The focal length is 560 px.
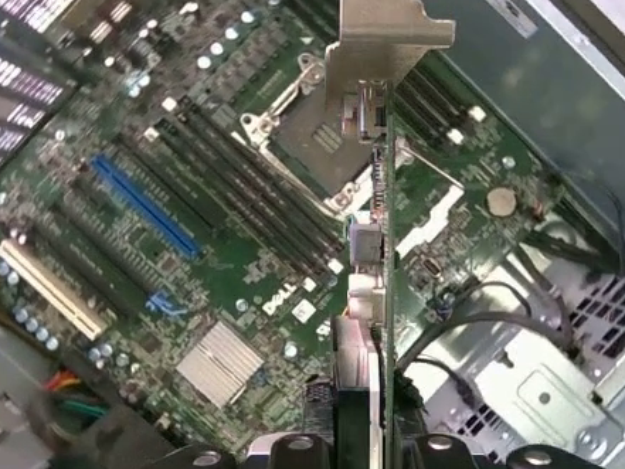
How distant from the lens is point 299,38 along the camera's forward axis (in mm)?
371

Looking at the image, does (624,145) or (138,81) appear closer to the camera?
(624,145)

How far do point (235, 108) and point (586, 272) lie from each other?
0.272m

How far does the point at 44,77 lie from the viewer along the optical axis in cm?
33.4

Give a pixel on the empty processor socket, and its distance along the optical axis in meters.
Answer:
(309, 142), 0.372 meters

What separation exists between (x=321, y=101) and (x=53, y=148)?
0.181 meters

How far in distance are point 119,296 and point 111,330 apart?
24 mm

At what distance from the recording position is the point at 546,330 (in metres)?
0.306

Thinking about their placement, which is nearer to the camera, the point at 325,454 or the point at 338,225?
the point at 325,454

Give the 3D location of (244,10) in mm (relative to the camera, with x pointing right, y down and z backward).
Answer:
(-45, -148, -370)

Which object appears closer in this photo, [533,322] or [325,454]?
[325,454]

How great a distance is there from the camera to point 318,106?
1.216 feet

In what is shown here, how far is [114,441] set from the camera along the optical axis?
31.8 centimetres

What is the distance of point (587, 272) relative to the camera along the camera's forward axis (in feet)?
1.288

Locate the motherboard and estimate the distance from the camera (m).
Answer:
[224, 170], 0.375 m

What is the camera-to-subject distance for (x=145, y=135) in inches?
13.77

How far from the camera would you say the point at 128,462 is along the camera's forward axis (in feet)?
1.025

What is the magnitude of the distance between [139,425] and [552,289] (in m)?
0.291

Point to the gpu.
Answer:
(374, 243)

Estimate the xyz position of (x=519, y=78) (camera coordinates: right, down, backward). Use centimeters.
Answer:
(11.5, -8.6, -30.3)
